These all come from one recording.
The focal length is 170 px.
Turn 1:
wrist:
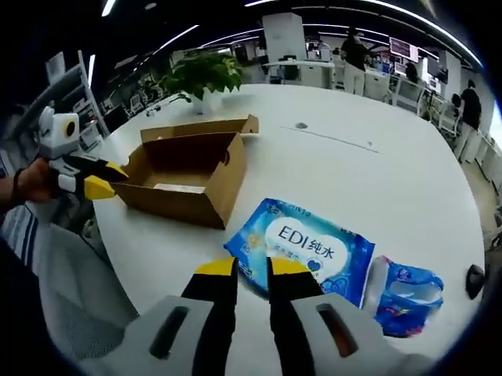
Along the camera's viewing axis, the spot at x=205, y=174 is 366 millimetres out.
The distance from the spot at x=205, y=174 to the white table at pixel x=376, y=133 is 526 millimetres.
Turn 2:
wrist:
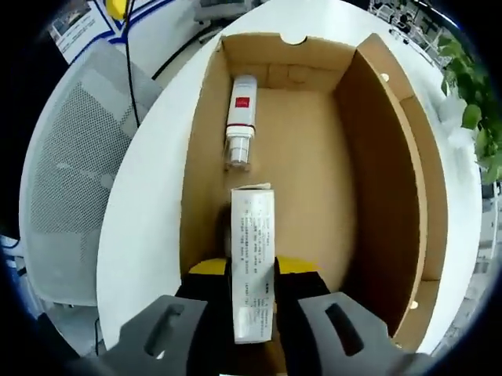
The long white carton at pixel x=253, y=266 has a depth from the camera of 90 millimetres.
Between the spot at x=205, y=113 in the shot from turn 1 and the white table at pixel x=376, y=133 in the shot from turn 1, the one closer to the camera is the white table at pixel x=376, y=133 in the shot from turn 1.
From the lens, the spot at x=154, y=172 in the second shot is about 179 millimetres away.
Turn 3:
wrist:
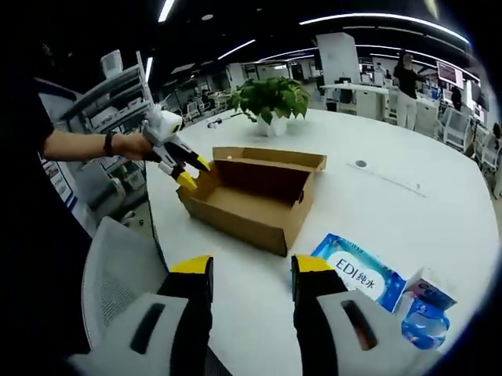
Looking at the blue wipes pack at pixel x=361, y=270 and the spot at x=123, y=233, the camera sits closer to the blue wipes pack at pixel x=361, y=270.
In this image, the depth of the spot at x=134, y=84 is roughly 2240 millimetres.
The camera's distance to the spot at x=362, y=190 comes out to 359 millimetres.
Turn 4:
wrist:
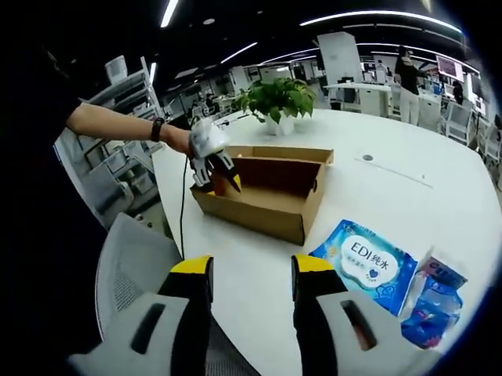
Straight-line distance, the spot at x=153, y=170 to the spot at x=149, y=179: 1504 millimetres.
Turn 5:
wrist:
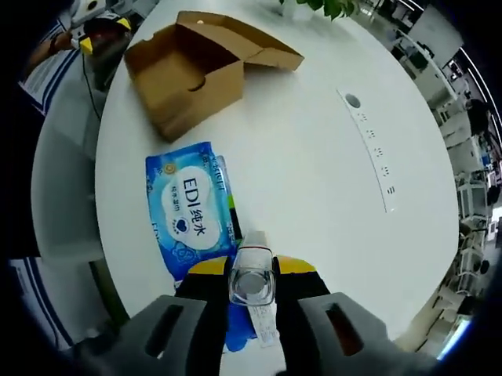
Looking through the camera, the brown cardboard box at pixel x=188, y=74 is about 283 millimetres away.
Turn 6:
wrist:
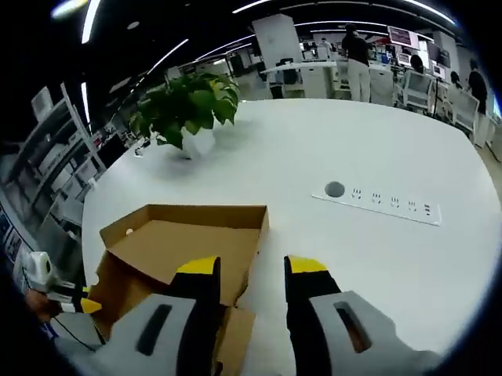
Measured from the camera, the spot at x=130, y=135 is 4232 millimetres away.
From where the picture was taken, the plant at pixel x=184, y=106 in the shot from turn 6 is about 399 millimetres away.
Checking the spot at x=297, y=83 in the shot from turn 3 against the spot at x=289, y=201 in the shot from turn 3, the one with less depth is the spot at x=289, y=201 in the shot from turn 3.
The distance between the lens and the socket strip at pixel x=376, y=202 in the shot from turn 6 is 239 millimetres.
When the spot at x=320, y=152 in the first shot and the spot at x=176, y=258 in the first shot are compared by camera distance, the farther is the spot at x=320, y=152 in the first shot.
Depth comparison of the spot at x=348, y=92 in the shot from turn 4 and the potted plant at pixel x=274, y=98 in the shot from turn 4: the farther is the spot at x=348, y=92 in the shot from turn 4.
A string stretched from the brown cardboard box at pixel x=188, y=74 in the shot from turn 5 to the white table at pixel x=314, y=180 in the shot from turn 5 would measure 335 millimetres.
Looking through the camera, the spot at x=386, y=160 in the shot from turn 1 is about 313 millimetres away.
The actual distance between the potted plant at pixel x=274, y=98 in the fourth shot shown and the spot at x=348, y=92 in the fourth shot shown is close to 4178 millimetres.
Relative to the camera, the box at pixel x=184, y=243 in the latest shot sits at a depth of 242 millimetres.
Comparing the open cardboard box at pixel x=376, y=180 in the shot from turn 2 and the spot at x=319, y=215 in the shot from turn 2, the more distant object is the spot at x=319, y=215 in the shot from turn 2.
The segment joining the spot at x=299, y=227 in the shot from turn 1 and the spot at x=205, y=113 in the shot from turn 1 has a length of 684 millimetres.
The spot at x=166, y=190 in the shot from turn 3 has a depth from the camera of 591 millimetres.
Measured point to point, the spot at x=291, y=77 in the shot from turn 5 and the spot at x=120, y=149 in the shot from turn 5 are 384 millimetres apart.
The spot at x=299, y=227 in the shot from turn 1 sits 207 millimetres from the camera.
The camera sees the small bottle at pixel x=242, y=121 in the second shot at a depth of 153 millimetres.
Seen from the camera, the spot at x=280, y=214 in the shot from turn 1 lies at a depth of 229 millimetres.
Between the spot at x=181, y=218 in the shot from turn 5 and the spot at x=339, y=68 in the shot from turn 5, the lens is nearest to the spot at x=181, y=218 in the shot from turn 5.
